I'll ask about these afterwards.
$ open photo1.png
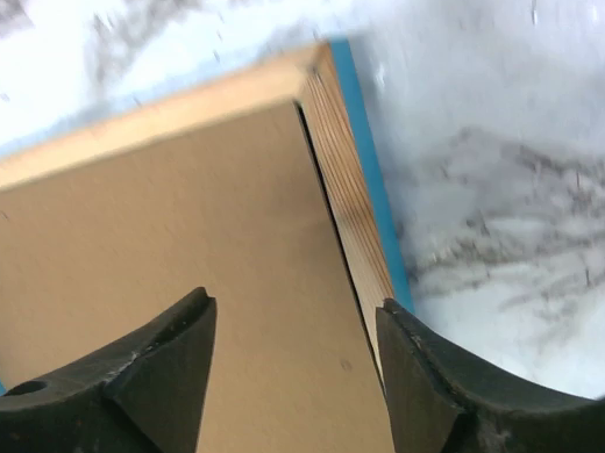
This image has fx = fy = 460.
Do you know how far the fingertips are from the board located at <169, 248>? 9.2 cm
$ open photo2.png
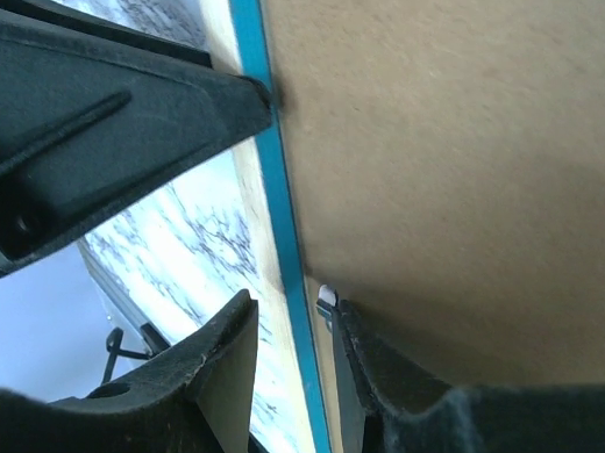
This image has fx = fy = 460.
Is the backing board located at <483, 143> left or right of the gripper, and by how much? 3.9 cm right
